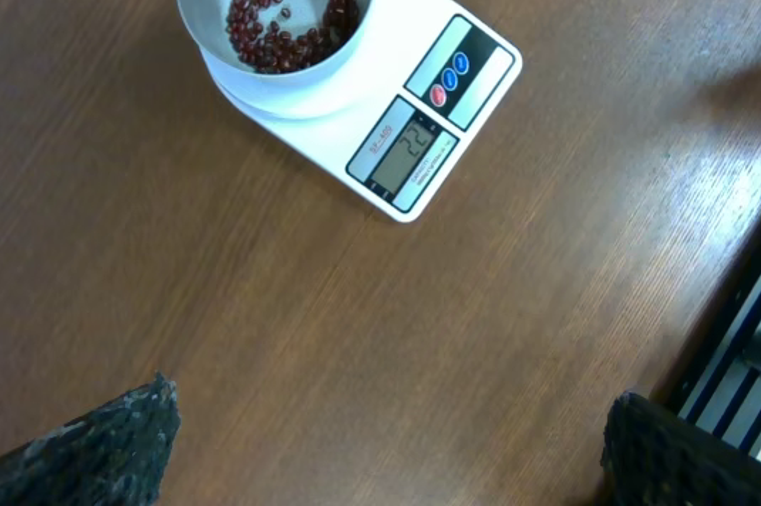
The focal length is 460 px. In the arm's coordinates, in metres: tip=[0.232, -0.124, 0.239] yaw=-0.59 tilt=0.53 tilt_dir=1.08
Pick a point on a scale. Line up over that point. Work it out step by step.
Scale: at (384, 110)
Going straight down, the gripper lands at: (416, 319)
Gap right in the image ≈ -0.022 m
Gap up in the image ≈ 0.150 m
Image right, in the arm's axes = (cos(yaw), sin(yaw)) = (cos(-0.59), sin(-0.59)) = (0.831, -0.556)
Image up, in the arm's axes = (-sin(yaw), cos(yaw)) = (0.556, 0.831)
Move = gap right · image right + gap up · image up = -0.022 · (0.831, -0.556) + 0.150 · (0.556, 0.831) = (0.065, 0.137) m
Goal = tip + move = (0.232, -0.124) + (0.065, 0.137) = (0.297, 0.013) m
Length of the move = √(0.065² + 0.137²) = 0.152 m
Lined up before the move (within 0.02 m)? 0.152 ≥ 0.02, so no
